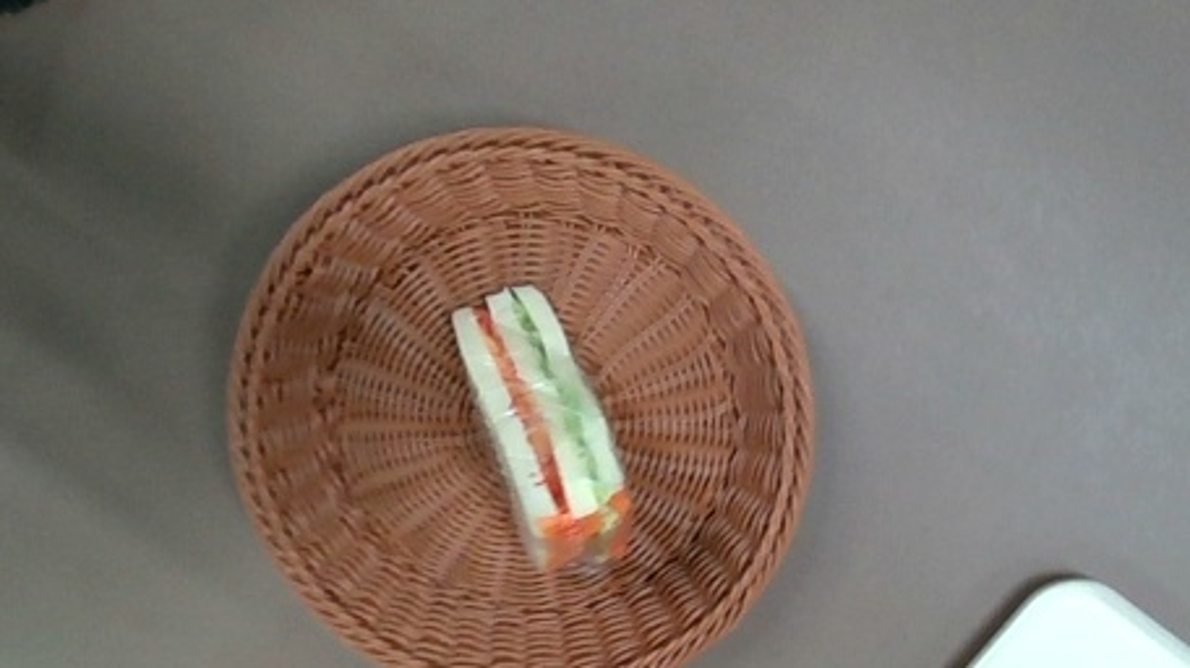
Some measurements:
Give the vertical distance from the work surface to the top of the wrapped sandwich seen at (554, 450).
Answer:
0.130 m
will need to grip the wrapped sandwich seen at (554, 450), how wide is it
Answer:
0.051 m
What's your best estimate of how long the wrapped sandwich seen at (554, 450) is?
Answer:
0.148 m
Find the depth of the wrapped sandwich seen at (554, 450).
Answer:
0.450 m
